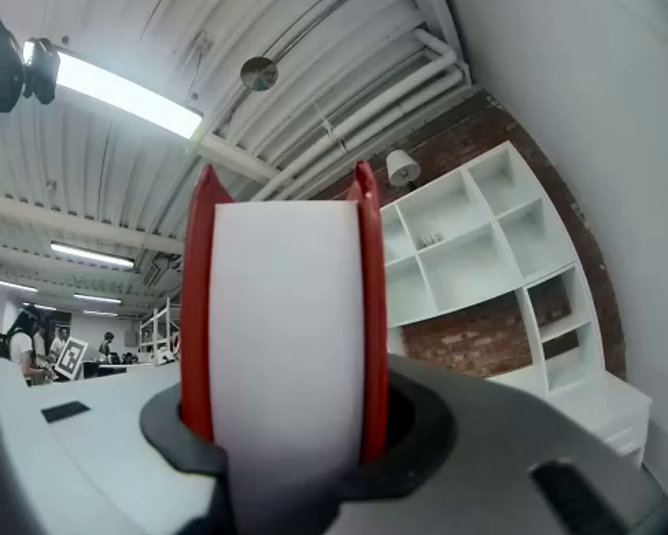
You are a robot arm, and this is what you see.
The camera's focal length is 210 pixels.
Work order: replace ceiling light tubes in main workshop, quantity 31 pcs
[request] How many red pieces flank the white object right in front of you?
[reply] There are two red pieces, one on each side.
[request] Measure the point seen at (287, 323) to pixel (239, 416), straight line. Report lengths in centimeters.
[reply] Approximately 4.1 cm
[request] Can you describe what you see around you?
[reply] A white object with red sides fills the middle of my view, close to the camera, above a grey and black surface. Behind it is a large room with a white ribbed ceiling, pipes and long bright lights. White shelving stands against a brick wall on the right, and a few people are in the background on the left.
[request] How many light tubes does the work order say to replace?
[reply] The work order says to replace 31 light tubes.
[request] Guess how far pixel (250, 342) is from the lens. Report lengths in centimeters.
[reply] Approximately 6.7 cm
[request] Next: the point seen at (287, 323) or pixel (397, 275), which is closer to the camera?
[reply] The point seen at (287, 323)
